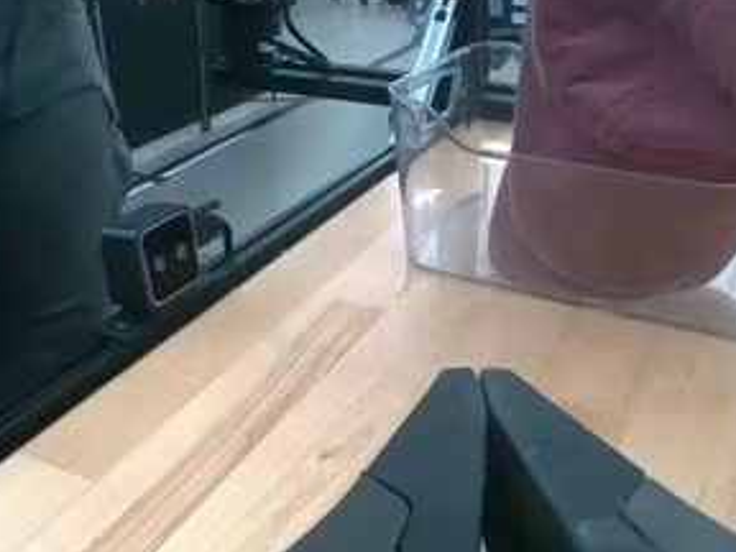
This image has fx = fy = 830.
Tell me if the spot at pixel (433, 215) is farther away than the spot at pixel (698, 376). Yes
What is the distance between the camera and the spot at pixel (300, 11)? Around 34.2 in
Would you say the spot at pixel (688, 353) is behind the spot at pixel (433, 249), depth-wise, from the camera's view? No
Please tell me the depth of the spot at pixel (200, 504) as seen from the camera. Around 13.0 in
